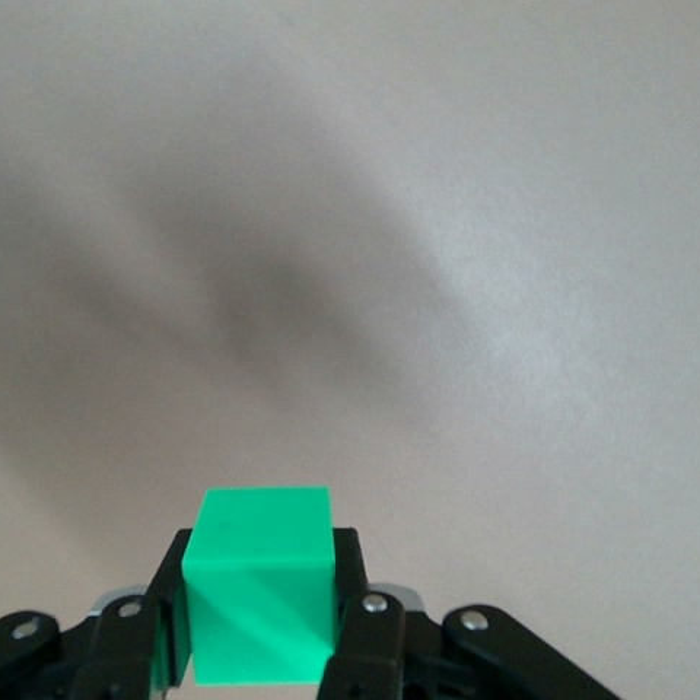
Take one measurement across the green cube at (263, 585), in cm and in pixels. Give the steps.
True size ≈ 3.3 cm
Endpoints: (187, 588), (335, 584)
Size in the image = √((335 - 187)² + (588 - 584)²) = 148 px
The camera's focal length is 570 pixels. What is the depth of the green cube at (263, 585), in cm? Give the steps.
Depth = focal length · true size / size in the image = 570 · 3.3 / 148 = 12.7 cm
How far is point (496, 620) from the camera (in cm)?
10.7
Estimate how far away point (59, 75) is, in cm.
30.4
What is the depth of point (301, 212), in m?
0.295
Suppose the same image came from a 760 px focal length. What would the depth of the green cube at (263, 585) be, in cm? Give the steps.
Depth = focal length · true size / size in the image = 760 · 3.3 / 148 = 16.9 cm
